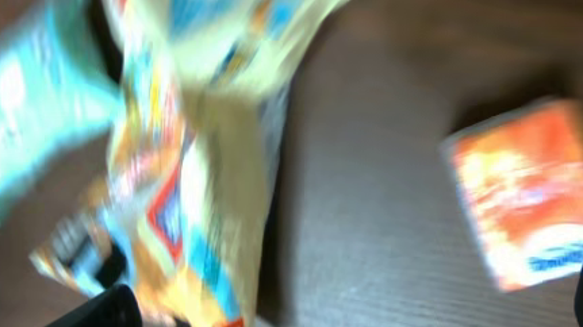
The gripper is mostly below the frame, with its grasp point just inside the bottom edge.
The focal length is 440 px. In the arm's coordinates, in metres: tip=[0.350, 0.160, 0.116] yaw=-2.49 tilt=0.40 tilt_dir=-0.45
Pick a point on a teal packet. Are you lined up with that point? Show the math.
Teal packet: at (30, 93)
Spot straight below the gripper: (391, 203)
Offset right in the picture ≈ -0.176 m
Offset up in the picture ≈ 0.054 m
Picture right, in the arm's axes = (cos(yaw), sin(yaw)) = (cos(-2.49), sin(-2.49)) = (-0.795, -0.606)
Picture up, in the arm's axes = (-sin(yaw), cos(yaw)) = (0.606, -0.795)
Move = offset right × picture right + offset up × picture up = -0.176 × (-0.795, -0.606) + 0.054 × (0.606, -0.795) = (0.173, 0.064) m
New position = tip + move = (0.350, 0.160) + (0.173, 0.064) = (0.523, 0.224) m
Length of the move = √(0.173² + 0.064²) = 0.184 m
Lined up (within 0.02 m)? 0.184 ≥ 0.02, so no
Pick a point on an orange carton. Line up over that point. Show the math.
Orange carton: at (534, 199)
Spot straight below the gripper: (391, 203)
Offset right in the picture ≈ 0.061 m
Offset up in the picture ≈ 0.010 m
Picture right, in the arm's axes = (cos(yaw), sin(yaw)) = (cos(-2.49), sin(-2.49)) = (-0.795, -0.606)
Picture up, in the arm's axes = (-sin(yaw), cos(yaw)) = (0.606, -0.795)
Move = offset right × picture right + offset up × picture up = 0.061 × (-0.795, -0.606) + 0.010 × (0.606, -0.795) = (-0.042, -0.045) m
New position = tip + move = (0.350, 0.160) + (-0.042, -0.045) = (0.308, 0.115) m
Length of the move = √((-0.042)² + (-0.045)²) = 0.062 m
Lined up before moving (within 0.02 m)? 0.062 ≥ 0.02, so no
